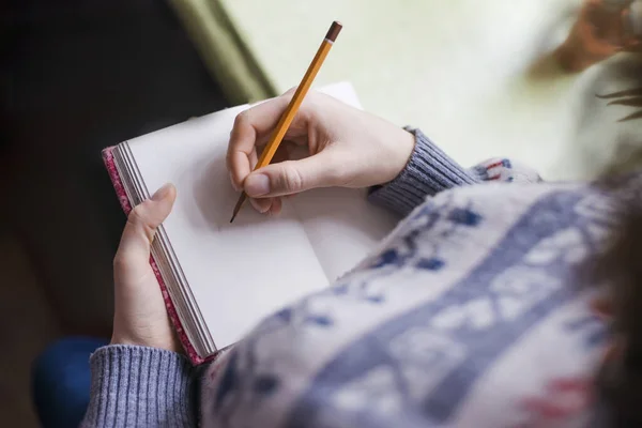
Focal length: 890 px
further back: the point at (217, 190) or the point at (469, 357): The point at (217, 190)
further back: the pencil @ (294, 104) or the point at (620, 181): The pencil @ (294, 104)
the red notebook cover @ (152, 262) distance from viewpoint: 61.9cm
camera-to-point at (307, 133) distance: 64.8cm
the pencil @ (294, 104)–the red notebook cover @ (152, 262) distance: 14.7cm
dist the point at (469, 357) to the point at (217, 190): 25.5cm
